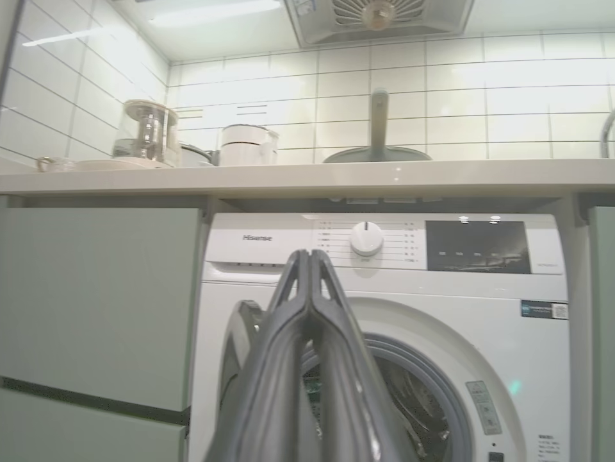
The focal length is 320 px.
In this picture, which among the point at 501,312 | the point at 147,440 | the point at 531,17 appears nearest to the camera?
the point at 501,312

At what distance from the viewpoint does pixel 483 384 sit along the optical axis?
0.469m

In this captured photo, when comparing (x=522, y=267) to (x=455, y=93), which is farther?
(x=455, y=93)

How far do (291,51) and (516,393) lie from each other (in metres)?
1.212

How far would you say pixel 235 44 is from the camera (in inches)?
45.76

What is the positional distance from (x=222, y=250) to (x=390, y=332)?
32.2 centimetres

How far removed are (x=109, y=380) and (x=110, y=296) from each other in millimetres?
155

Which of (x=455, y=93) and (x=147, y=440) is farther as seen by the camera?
(x=455, y=93)

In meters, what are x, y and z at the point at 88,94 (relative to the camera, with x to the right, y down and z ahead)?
(-0.645, -0.402, 0.921)

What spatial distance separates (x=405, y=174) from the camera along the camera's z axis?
49.0 cm

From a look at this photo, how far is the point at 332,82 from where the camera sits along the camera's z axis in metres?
1.107

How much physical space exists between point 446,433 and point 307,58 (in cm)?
117.7

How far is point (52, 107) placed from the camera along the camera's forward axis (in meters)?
0.818

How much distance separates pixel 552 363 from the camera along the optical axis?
0.436 metres

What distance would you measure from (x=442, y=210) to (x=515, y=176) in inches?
4.60

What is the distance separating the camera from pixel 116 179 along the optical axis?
2.024 ft

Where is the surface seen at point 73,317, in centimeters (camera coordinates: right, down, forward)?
(-45.9, 16.9, 62.5)

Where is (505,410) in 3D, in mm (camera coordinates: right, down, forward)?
(293, 267, 454)

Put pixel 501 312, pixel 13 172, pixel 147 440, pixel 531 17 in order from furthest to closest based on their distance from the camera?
pixel 531 17, pixel 13 172, pixel 147 440, pixel 501 312

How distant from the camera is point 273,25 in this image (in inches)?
41.77

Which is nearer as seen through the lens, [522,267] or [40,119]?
[522,267]

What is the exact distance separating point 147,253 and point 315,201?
0.330 m

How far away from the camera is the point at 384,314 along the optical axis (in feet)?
1.675
